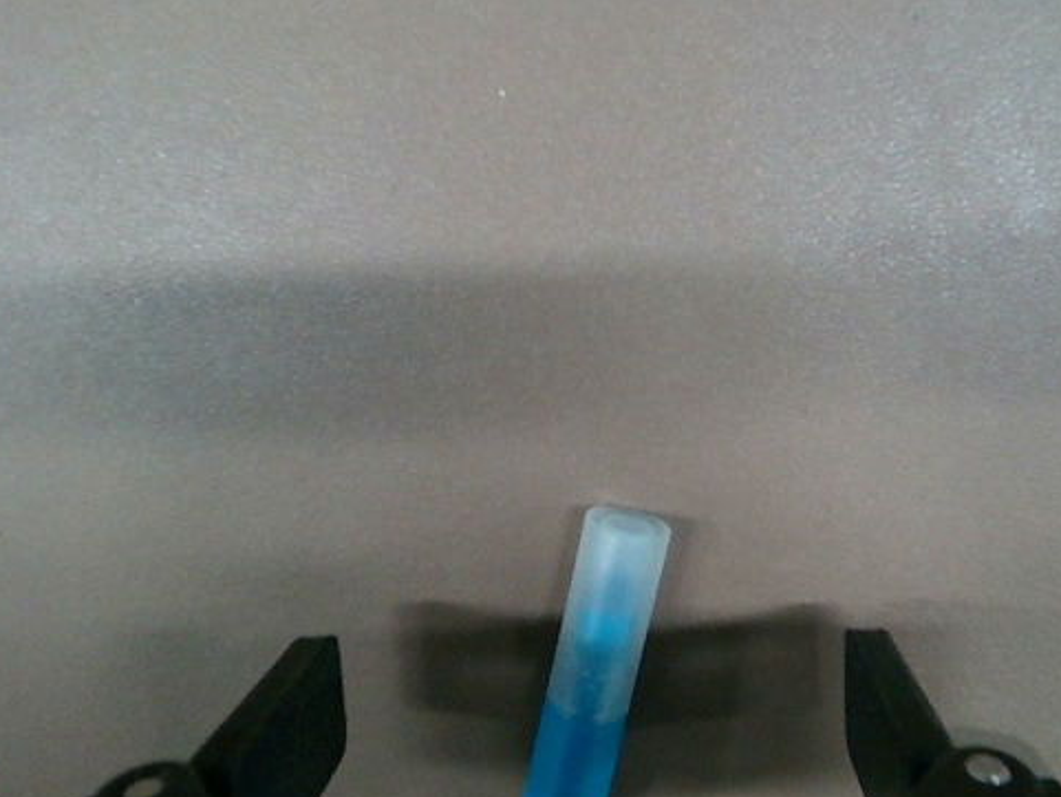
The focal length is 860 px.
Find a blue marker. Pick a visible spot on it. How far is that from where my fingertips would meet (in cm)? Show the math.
Where the fingertips would meet: at (595, 648), depth ~ 16.4 cm
Blue marker: at (587, 709), depth ~ 14.9 cm
Forward = object depth - fingertip depth = 14.9 - 16.4 = -1.5 cm
Right of the fingertips ~ 0.0 cm
Down from the fingertips ~ 0.6 cm
Straight-line distance = sqrt(forward**2 + right**2 + down**2) = sqrt((-1.5)**2 + 0.0**2 + 0.6**2) = 1.6 cm
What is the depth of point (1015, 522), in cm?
15.3
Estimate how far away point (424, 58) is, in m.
0.150
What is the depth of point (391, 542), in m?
0.159
